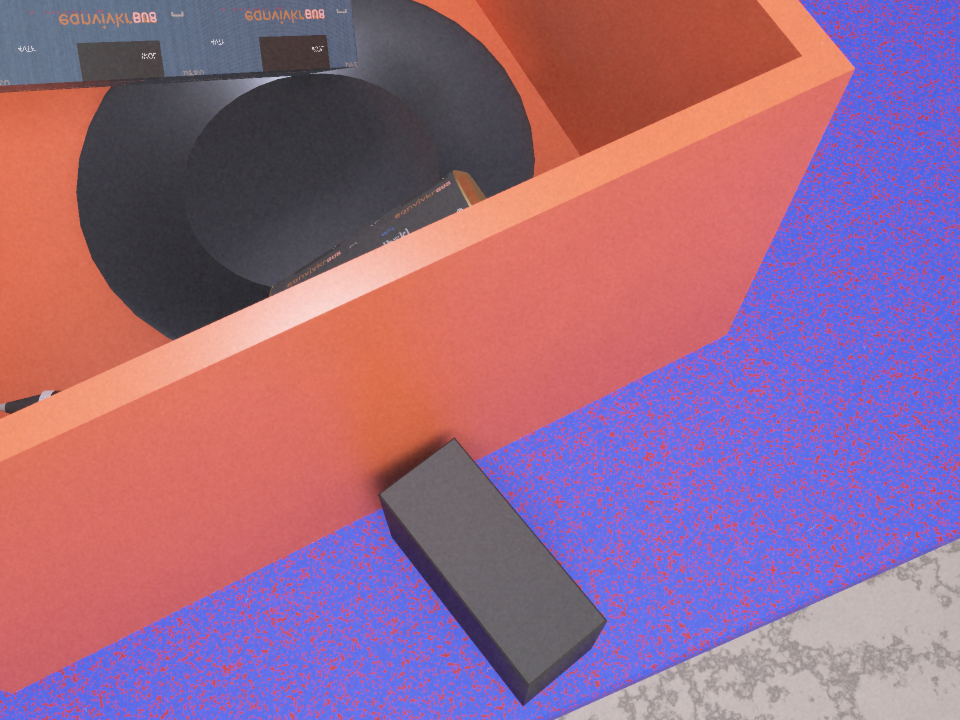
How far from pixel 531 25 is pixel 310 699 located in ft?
1.240

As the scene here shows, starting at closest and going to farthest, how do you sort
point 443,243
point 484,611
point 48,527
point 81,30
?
1. point 443,243
2. point 48,527
3. point 484,611
4. point 81,30

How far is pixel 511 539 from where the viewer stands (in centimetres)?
45.4

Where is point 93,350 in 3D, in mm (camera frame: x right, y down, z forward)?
(-207, -5, 571)

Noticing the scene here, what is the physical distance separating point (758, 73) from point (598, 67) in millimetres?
147

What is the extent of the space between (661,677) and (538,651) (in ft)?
2.960

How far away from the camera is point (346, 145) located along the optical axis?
0.619m

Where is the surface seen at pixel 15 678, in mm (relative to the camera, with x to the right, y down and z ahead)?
(-212, 146, 487)

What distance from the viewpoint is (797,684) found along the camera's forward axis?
1272 mm

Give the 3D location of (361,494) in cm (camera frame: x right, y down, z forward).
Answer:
(-5.6, 6.4, 50.5)

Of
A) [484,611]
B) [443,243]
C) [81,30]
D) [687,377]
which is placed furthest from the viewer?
[687,377]

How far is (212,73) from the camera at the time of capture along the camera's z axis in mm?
536

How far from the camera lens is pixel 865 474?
544mm

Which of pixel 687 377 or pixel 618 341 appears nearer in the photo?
pixel 618 341

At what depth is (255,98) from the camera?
0.633m

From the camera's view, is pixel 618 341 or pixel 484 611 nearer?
pixel 484 611

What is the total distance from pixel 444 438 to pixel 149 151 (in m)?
0.260

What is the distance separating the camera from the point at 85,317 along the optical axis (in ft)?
1.900

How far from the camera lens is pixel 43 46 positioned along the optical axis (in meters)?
0.486

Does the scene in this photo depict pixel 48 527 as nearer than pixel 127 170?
Yes

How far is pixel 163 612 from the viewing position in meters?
0.510

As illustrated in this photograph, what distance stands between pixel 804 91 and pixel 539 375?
0.175 m

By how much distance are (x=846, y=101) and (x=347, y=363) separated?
0.404 m
